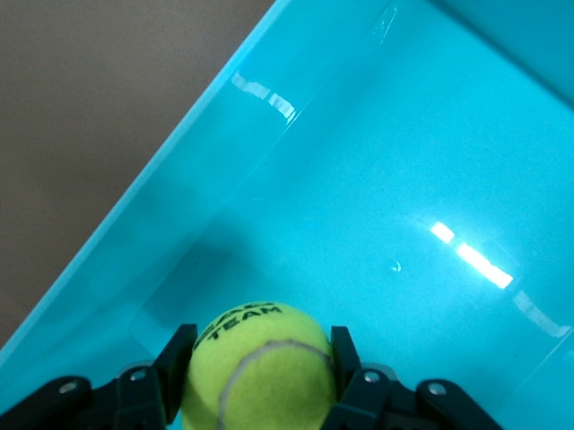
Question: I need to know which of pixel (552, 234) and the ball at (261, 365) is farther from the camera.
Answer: That would be pixel (552, 234).

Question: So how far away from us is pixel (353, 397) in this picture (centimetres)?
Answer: About 10.2 centimeters from the camera.

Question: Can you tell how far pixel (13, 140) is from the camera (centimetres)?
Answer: That's 24.4 centimeters.

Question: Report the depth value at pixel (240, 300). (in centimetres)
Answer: Approximately 23.7 centimeters.

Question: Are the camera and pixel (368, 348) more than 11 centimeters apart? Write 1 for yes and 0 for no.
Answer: 1

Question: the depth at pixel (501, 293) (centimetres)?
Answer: 22.5 centimeters or so.

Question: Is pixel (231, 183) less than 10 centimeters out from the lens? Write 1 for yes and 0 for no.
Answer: 0

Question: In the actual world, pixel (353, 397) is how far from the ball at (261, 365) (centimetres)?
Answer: I get 4.1 centimeters.

